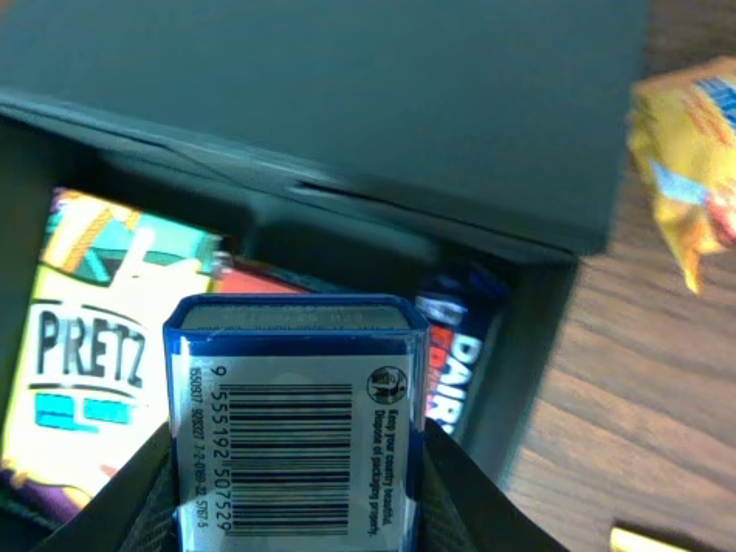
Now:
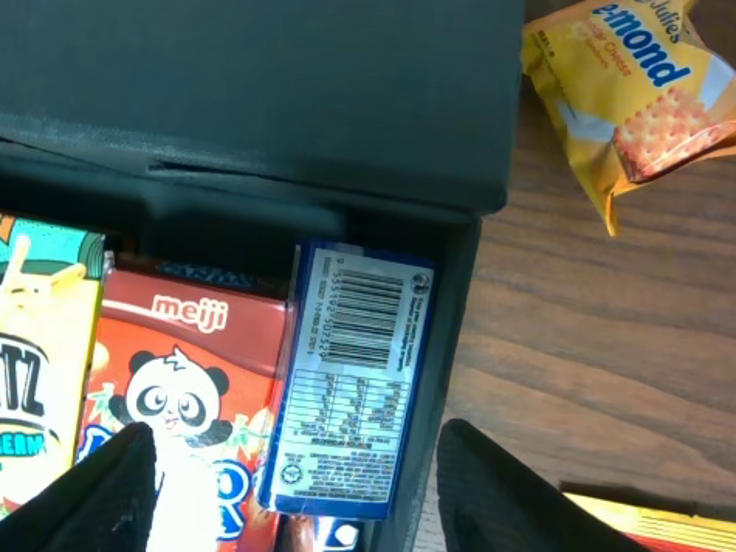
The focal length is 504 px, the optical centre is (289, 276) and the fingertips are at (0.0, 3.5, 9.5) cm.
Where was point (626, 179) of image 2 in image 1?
[715, 240]
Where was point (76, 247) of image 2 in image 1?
[193, 244]
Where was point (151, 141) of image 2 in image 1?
[300, 164]
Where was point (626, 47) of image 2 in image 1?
[725, 119]
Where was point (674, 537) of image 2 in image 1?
out of view
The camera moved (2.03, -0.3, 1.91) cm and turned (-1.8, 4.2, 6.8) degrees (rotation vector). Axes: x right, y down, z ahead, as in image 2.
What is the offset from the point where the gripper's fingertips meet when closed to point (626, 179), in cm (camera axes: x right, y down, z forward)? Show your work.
Same point in image 1: (715, 240)
Lens distortion: small, but the shift is too small to rely on once the turn is undone
Depth: about 14.7 cm
Right of the camera = (x - centre x) * depth / focal length = (626 - 289) * 14.7 / 504 = 9.8 cm
Down from the camera = (y - centre y) * depth / focal length = (179 - 276) * 14.7 / 504 = -2.8 cm
From the fingertips = (right, down, depth) - fingertips = (9.8, -2.8, 14.7) - (0.0, 3.5, 9.5) = (9.8, -6.3, 5.2) cm
Between the fingers? no
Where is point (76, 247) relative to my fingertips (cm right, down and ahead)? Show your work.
Same point in image 1: (193, 244)
Lens distortion: small
With the camera's turn undone = (193, 244) rotated by (1.8, -4.2, -6.8) degrees = (150, 241)
Parallax in x = 150 - 76 = 74 px
Pixels from centre = 150 - 289 = -139 px
Depth = (focal length * move right - pixels from centre * move ahead) / parallax = (504 * 2.03 - (-139) * 1.91) / 74 = (1023.12 - (-265.49)) / 74 = 1288.61 / 74 = 17.4 cm
Right of the camera = (x - centre x) * depth / focal length = (76 - 289) * 17.4 / 504 = -7.4 cm
Down from the camera = (y - centre y) * depth / focal length = (247 - 276) * 17.4 / 504 = -1.0 cm
From the fingertips = (right, down, depth) - fingertips = (-7.4, -1.0, 17.4) - (0.0, 3.5, 9.5) = (-7.4, -4.5, 7.9) cm
Between the fingers? no
